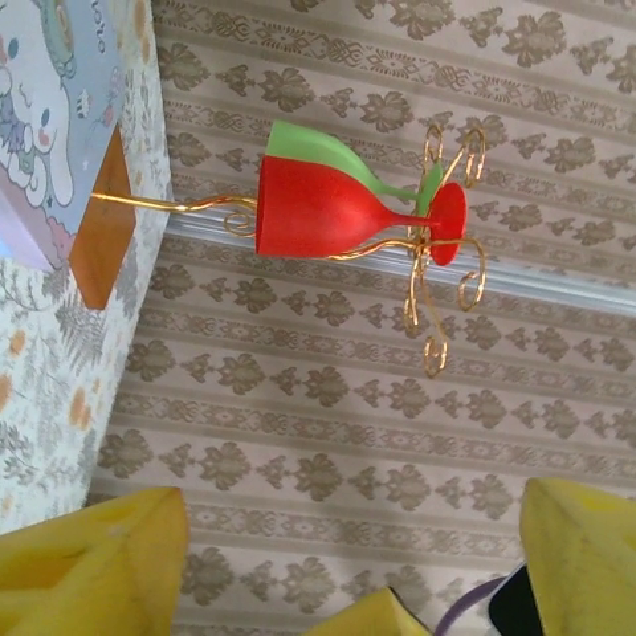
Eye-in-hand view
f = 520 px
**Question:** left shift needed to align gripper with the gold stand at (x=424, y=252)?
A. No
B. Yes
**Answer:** A.

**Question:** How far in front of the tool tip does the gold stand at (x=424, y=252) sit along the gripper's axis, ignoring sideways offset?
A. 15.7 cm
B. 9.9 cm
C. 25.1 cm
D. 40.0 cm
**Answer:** D.

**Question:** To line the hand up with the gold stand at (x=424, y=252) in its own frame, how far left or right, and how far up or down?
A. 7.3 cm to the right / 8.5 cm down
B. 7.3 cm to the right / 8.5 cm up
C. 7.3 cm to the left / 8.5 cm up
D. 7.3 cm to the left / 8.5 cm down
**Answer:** A.

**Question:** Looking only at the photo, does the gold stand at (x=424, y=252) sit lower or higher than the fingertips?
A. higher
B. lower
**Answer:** A.

